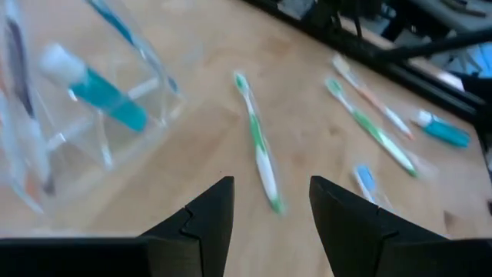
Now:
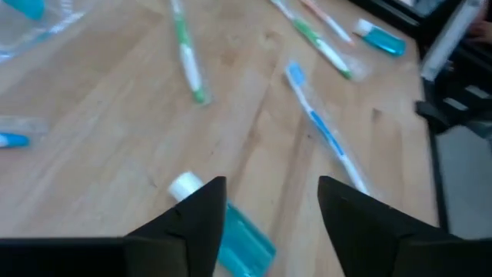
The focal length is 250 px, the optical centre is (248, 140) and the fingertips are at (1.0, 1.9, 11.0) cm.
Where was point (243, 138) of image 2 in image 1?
[319, 252]
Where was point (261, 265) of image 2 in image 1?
out of view
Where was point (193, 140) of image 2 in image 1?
[273, 255]
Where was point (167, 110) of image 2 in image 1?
[249, 221]
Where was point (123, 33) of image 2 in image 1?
[204, 136]
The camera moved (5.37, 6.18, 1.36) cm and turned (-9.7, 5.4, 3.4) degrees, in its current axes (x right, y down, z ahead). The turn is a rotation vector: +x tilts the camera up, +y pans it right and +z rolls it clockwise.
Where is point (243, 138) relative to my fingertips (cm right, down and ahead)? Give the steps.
In image 1: (319, 252)
Lens distortion: small
Without the rotation = (319, 252) rotated by (9.7, -5.4, -3.4) degrees = (296, 199)
Shift in y = 199 - 138 = 61 px
Pixels from centre = 199 - 140 = 59 px
Depth = (focal length * move down - pixels from centre * move ahead) / shift = (250 * 6.18 - 59 * 1.36) / 61 = (1545 - 80.24) / 61 = 1464.76 / 61 = 24.0 cm
Right of the camera = (x - centre x) * depth / focal length = (243 - 248) * 24.0 / 250 = -0.5 cm
Down from the camera = (y - centre y) * depth / focal length = (138 - 140) * 24.0 / 250 = -0.2 cm
From the fingertips = (right, down, depth) - fingertips = (-0.5, -0.2, 24.0) - (1.0, 1.9, 11.0) = (-1.5, -2.1, 13.0) cm
Is that point where the fingertips would close? no
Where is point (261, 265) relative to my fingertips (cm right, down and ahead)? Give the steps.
In image 1: out of view, so can't triangulate
Estimated depth ≈ 17.7 cm
Right of the camera = (x - centre x) * depth / focal length = (261 - 248) * 17.7 / 250 = 0.9 cm
Down from the camera = (y - centre y) * depth / focal length = (265 - 140) * 17.7 / 250 = 8.8 cm
From the fingertips = (right, down, depth) - fingertips = (0.9, 8.8, 17.7) - (1.0, 1.9, 11.0) = (-0.1, 6.9, 6.7) cm
Is that point where the fingertips would close? no
